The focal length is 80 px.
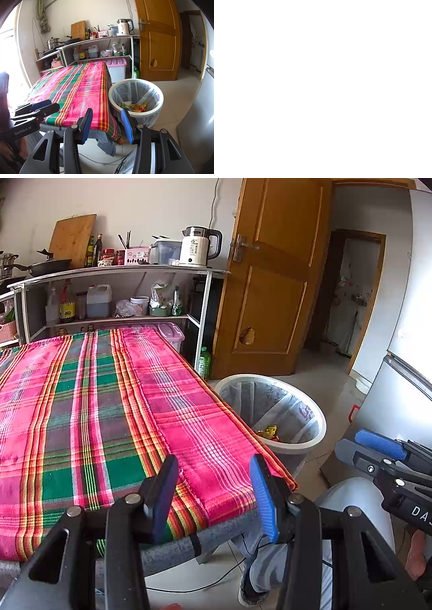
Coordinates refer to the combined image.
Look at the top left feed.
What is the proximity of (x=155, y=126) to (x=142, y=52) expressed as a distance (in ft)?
3.13

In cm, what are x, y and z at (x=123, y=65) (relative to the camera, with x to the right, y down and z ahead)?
(23.0, -34.5, 110.0)

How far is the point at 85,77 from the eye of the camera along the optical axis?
1.383 feet

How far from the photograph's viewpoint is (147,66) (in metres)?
1.10

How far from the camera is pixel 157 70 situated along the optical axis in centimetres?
111.8

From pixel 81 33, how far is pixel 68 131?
1.57m

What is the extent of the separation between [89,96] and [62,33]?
1.74 meters

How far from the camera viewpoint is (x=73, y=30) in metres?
1.15

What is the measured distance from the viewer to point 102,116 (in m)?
0.21

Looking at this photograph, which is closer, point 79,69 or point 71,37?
point 79,69

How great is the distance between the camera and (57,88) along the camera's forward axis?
371 mm

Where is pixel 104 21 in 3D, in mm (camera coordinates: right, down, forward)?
(-32, -1204, 1080)

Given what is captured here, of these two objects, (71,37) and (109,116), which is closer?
(109,116)

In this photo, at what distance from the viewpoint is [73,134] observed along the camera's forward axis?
0.06 m

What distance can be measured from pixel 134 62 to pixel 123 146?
1.18 meters

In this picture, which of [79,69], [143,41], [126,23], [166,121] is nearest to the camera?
[79,69]

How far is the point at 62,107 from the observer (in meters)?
0.25

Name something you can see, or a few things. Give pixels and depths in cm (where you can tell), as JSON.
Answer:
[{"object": "pink-lidded box", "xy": [117, 69], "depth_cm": 115.1}, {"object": "grey fridge", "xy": [200, 113]}, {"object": "wooden door", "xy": [159, 40], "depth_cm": 84.1}, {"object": "white trash bin", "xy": [159, 93], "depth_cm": 31.7}]
